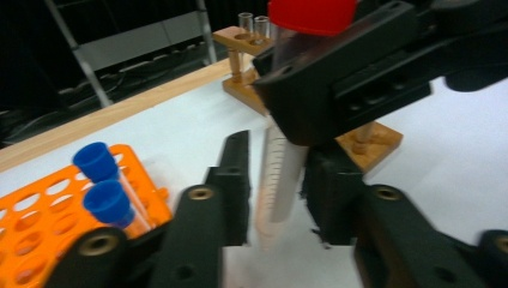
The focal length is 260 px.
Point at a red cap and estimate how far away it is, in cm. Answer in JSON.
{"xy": [318, 17], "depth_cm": 5.9}
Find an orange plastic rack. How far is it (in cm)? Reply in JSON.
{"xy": [44, 217], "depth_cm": 18.8}
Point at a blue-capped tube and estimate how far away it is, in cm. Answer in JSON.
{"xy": [107, 203], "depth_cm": 10.7}
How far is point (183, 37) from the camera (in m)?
1.702
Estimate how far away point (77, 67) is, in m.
1.813
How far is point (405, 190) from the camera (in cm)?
23.1
